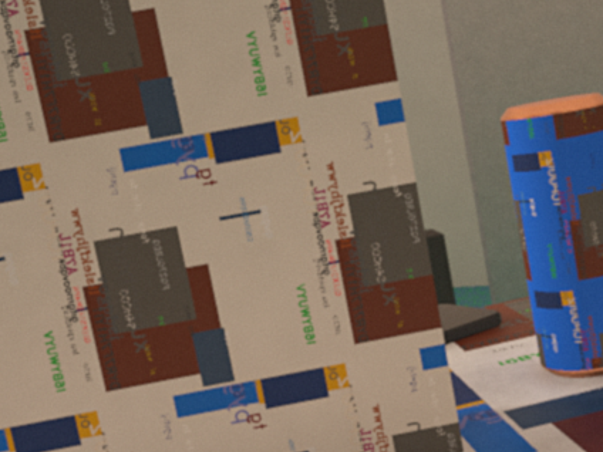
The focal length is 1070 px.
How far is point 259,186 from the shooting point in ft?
1.409

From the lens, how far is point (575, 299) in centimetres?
49.8

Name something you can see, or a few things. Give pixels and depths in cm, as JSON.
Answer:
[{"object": "can", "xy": [573, 235], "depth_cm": 49.3}]

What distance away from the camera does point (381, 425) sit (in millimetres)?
440

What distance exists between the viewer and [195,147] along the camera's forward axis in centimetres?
42.8

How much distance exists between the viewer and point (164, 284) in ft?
1.429

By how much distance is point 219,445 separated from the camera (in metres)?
0.443

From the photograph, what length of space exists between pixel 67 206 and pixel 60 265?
0.077ft

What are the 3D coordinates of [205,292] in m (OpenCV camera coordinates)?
(-0.038, 0.027, 0.435)

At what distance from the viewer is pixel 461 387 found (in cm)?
53.4

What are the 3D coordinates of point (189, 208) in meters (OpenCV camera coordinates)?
(-0.044, -0.007, 0.431)

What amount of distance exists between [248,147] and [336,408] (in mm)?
113

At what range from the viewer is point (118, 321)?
0.438 m
